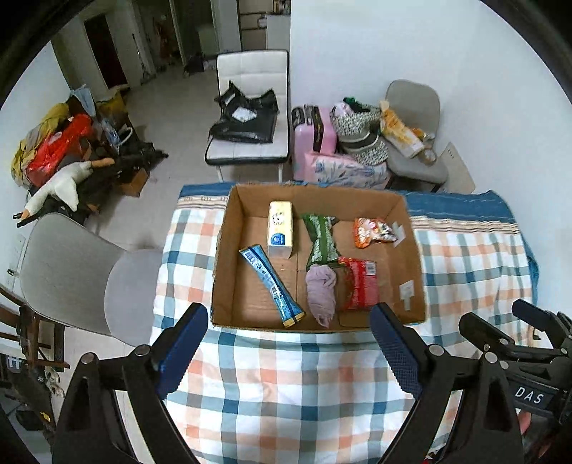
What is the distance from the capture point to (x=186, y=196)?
1.695 feet

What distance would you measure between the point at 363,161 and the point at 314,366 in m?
1.05

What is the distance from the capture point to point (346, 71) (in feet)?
2.96

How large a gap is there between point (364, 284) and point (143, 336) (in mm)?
765

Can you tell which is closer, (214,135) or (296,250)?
(296,250)

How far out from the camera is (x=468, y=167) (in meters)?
0.83

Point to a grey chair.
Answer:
(72, 271)

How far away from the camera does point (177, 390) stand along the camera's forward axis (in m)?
0.31

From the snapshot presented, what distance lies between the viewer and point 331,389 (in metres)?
0.32

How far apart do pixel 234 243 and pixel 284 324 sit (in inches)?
6.95

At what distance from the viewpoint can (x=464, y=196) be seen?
53.6cm

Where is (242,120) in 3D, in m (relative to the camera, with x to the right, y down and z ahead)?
(-0.239, -0.649, 1.017)

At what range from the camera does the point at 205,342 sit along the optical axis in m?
0.36

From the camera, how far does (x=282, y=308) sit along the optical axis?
37.1cm

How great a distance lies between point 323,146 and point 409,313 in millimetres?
988

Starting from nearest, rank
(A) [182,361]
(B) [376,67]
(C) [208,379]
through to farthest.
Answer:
(A) [182,361], (C) [208,379], (B) [376,67]

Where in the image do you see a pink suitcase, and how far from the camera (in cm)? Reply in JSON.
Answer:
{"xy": [314, 132], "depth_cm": 101.8}

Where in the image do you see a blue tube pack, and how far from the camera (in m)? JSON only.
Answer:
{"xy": [271, 284], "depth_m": 0.389}

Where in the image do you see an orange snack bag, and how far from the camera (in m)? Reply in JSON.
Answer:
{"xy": [373, 231], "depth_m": 0.412}

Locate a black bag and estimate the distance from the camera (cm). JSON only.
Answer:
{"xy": [250, 118], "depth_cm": 102.7}

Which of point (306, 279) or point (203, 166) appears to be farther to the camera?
point (203, 166)

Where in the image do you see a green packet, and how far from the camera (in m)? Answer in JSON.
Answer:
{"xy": [320, 237], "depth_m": 0.411}

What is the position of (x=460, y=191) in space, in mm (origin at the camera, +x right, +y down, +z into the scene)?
(948, -284, 907)
